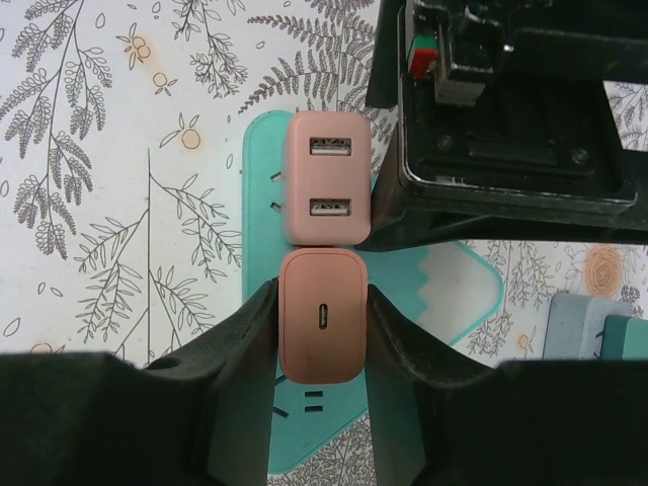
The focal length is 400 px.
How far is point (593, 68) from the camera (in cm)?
8.5
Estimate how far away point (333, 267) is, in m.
0.12
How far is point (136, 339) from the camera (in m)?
0.17
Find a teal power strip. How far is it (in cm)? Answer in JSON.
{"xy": [446, 294], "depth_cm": 23.4}
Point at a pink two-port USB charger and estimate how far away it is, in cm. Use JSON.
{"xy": [326, 179], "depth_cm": 11.9}
